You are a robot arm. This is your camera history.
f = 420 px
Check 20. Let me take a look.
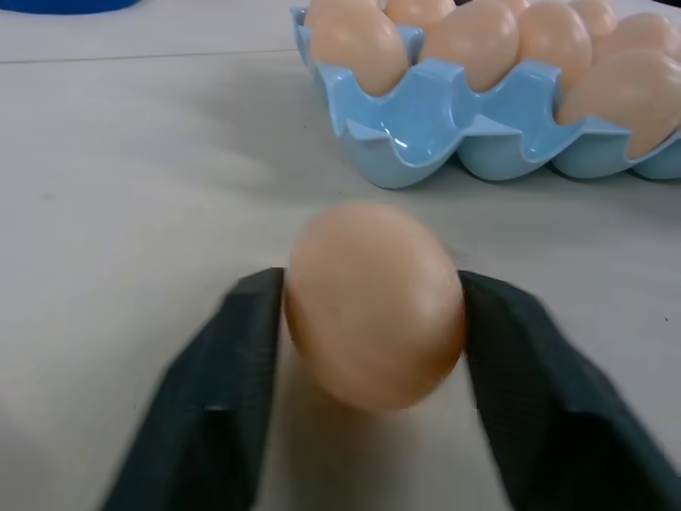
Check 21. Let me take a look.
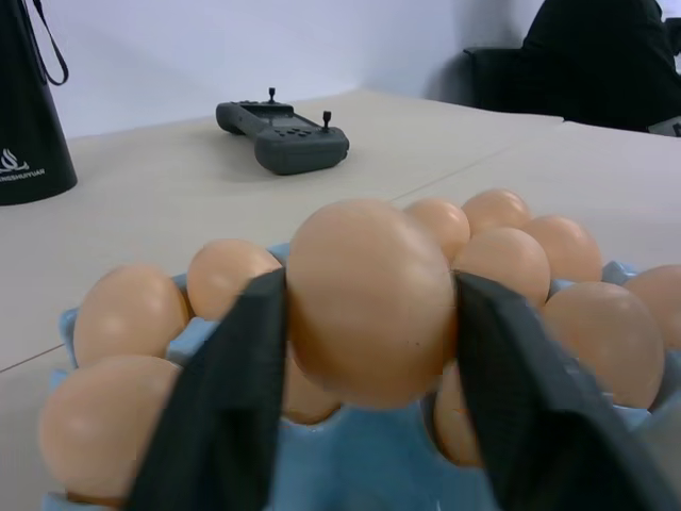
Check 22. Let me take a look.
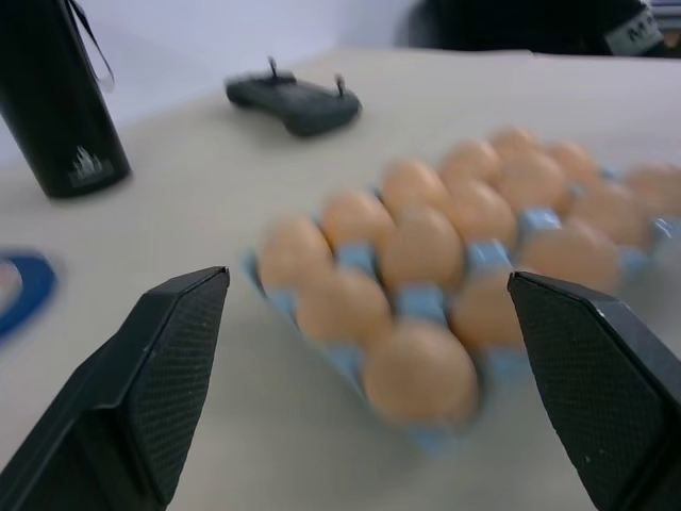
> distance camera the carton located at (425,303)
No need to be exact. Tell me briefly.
Maybe 0.18m.
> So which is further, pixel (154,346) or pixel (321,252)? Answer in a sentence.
The more distant is pixel (321,252).
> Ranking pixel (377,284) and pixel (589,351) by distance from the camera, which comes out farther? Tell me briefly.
Pixel (377,284).
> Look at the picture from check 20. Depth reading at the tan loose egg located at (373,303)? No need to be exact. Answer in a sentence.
It's roughly 0.08m from the lens.
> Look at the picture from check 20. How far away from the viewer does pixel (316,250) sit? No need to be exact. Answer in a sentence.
I'd estimate 0.09m.
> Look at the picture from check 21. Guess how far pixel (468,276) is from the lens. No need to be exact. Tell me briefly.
0.09m.
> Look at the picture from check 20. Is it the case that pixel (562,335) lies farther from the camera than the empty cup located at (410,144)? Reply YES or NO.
NO
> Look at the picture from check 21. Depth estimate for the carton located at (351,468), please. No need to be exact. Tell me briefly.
Estimated at 0.11m.
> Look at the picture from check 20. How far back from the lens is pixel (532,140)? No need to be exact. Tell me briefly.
Looks like 0.17m.
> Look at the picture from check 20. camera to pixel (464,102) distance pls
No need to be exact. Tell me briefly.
Roughly 0.17m.
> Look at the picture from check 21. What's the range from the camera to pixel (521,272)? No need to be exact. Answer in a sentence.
I'd say 0.18m.
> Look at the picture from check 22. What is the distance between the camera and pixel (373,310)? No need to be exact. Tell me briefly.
About 0.17m from the camera.
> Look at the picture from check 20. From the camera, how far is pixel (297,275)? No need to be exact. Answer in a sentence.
The depth is 0.09m.
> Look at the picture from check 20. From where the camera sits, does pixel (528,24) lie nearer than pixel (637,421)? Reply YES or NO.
NO
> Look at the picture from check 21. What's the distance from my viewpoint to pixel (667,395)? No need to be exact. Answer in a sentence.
Pixel (667,395) sits about 0.14m away.
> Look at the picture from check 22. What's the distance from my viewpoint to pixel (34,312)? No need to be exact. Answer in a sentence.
Its depth is about 0.26m.
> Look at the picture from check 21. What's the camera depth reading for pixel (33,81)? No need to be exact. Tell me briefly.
Looks like 0.34m.
